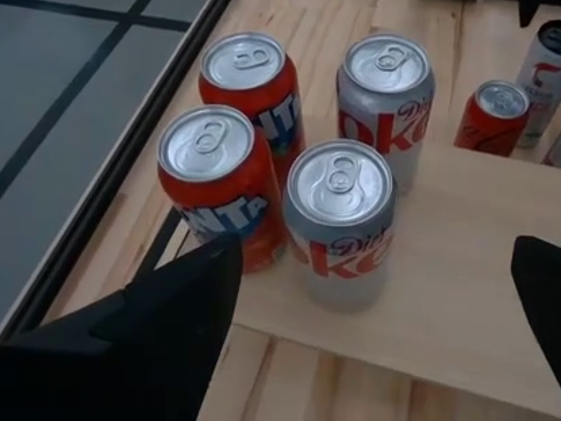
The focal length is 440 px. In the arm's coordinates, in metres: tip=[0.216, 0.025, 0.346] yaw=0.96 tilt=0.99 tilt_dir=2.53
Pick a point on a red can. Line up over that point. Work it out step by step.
Red can: pixel (494, 122)
Spot straight below the gripper: (361, 408)
Offset right in the image ~ 0.143 m
Offset up in the image ~ 0.263 m
Image right, in the arm's axes = (cos(yaw), sin(yaw)) = (cos(0.96), sin(0.96)) = (0.574, 0.819)
Image up, in the arm's axes = (-sin(yaw), cos(yaw)) = (-0.819, 0.574)
Move = offset right * image right + offset up * image up = 0.143 * (0.574, 0.819) + 0.263 * (-0.819, 0.574) = (-0.133, 0.268) m
New position = tip + move = (0.216, 0.025) + (-0.133, 0.268) = (0.083, 0.293) m
Distance to move = sqrt((-0.133)**2 + 0.268**2) = 0.299 m
Lined up before the move (within 0.02 m)? 0.299 >= 0.02, so no
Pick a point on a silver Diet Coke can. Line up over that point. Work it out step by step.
Silver Diet Coke can: pixel (550, 67)
Spot straight below the gripper: (361, 408)
Offset right in the image ~ 0.207 m
Offset up in the image ~ 0.317 m
Image right, in the arm's axes = (cos(yaw), sin(yaw)) = (cos(0.96), sin(0.96)) = (0.574, 0.819)
Image up, in the arm's axes = (-sin(yaw), cos(yaw)) = (-0.819, 0.574)
Move = offset right * image right + offset up * image up = 0.207 * (0.574, 0.819) + 0.317 * (-0.819, 0.574) = (-0.141, 0.351) m
New position = tip + move = (0.216, 0.025) + (-0.141, 0.351) = (0.075, 0.376) m
Distance to move = sqrt((-0.141)**2 + 0.351**2) = 0.378 m
Lined up before the move (within 0.02 m)? 0.378 >= 0.02, so no
